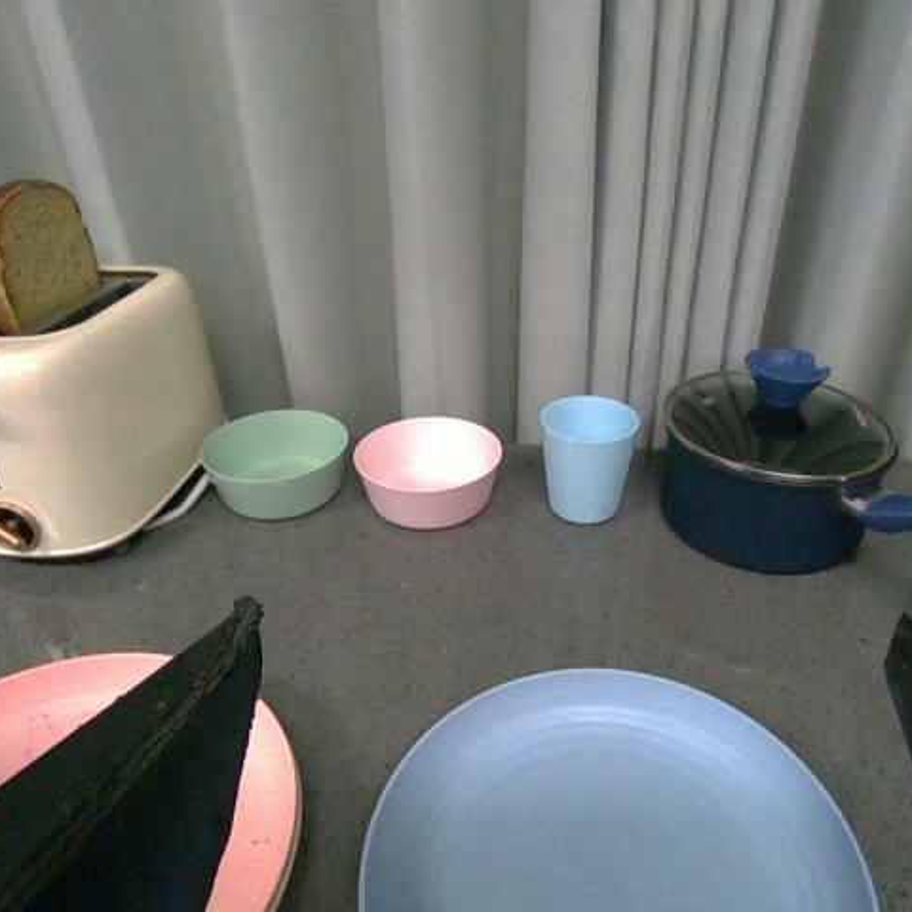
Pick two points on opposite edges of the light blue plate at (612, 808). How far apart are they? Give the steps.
Physical size ~ 21.0 cm
Edges: (384, 790), (827, 790)
Apparent size = 827 - 384 = 443 px
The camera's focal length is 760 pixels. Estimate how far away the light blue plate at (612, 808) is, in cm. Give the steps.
Depth = focal length * physical size / apparent size = 760 * 21.0 / 443 = 36.0 cm
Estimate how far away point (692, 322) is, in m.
0.63
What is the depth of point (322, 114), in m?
0.58
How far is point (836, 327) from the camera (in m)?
0.63
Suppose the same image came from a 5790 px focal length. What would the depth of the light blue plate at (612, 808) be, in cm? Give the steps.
Depth = focal length * physical size / apparent size = 5790 * 21.0 / 443 = 274.5 cm
